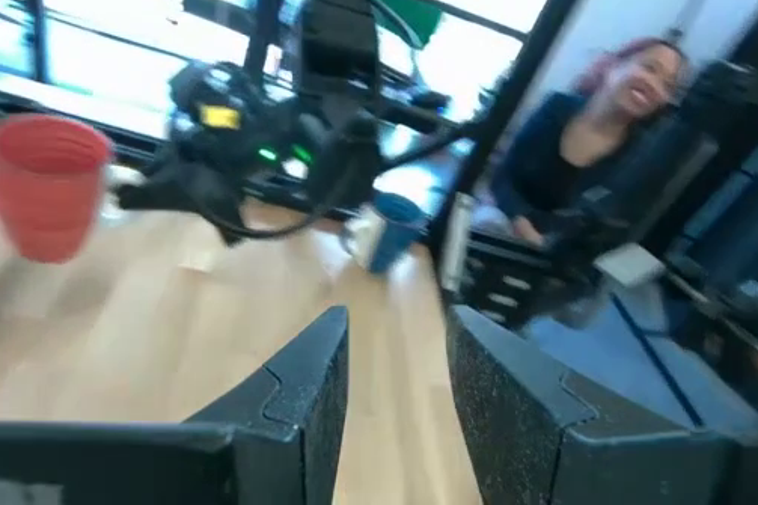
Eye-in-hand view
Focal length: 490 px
- Which side would I find the red mug @ (x=61, y=143) on relative to my fingers, left or right?
- Left.
- From the tips of the fingers, how far forward along the approach axis is the red mug @ (x=61, y=143)?
- 12.4 inches.
